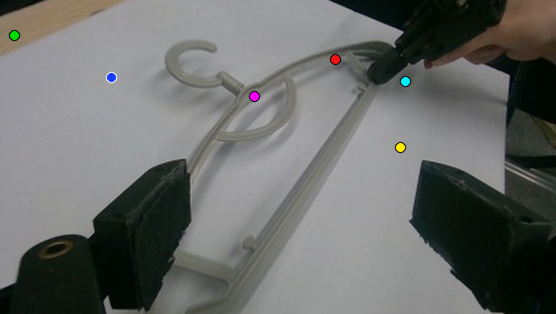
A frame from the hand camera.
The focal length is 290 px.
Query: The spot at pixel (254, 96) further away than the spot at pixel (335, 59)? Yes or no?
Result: no
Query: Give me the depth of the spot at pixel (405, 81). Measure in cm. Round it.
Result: About 38 cm.
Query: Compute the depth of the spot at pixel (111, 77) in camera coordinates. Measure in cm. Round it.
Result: About 30 cm from the camera.
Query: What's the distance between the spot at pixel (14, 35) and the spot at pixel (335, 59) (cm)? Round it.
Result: Looks like 39 cm.
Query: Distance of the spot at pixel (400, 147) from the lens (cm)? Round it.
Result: Approximately 31 cm.
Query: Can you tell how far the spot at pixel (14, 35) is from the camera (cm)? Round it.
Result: It's 34 cm away.
